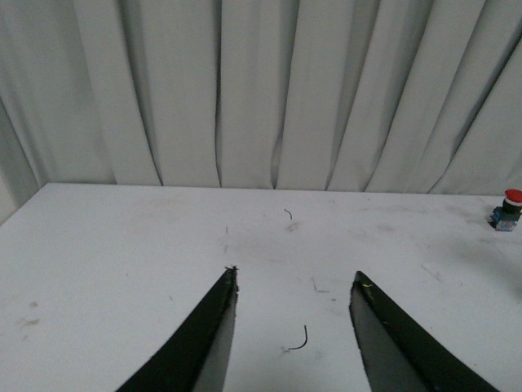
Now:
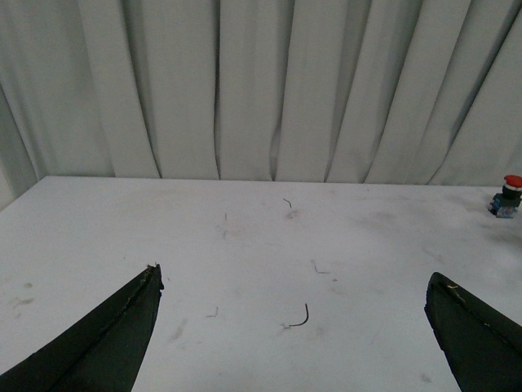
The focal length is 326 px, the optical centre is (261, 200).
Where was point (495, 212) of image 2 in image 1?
[494, 225]
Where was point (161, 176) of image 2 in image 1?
[162, 184]
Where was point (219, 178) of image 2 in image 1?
[220, 186]
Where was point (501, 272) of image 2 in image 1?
[497, 291]
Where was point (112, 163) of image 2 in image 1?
[113, 170]
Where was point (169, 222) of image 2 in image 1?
[170, 235]
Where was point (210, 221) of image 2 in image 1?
[211, 234]
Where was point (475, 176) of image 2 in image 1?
[476, 186]
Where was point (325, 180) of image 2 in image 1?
[325, 189]
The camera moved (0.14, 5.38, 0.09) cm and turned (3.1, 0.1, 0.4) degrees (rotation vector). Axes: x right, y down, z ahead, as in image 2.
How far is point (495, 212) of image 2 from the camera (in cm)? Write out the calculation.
In image 1: (494, 225)
Lens distortion: small
Without the rotation = (494, 225) rotated by (-3.1, -0.1, -0.4) degrees = (495, 241)
Disparity in y = 241 - 212 = 29 px
Pixels from centre = 241 - 200 = 41 px
Depth = (focal length × move down - pixels from centre × move ahead) / disparity = (326 × 5.38 - 41 × 0.09) / 29 = (1753.88 - 3.69) / 29 = 1750.19 / 29 = 60.4 cm
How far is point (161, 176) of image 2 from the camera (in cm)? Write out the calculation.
In image 1: (162, 184)
Lens distortion: small
Without the rotation = (162, 184) rotated by (-3.1, -0.1, -0.4) degrees = (161, 202)
Disparity in y = 202 - 176 = 26 px
Pixels from centre = 202 - 200 = 2 px
Depth = (focal length × move down - pixels from centre × move ahead) / disparity = (326 × 5.38 - 2 × 0.09) / 26 = (1753.88 - 0.18) / 26 = 1753.7 / 26 = 67.5 cm
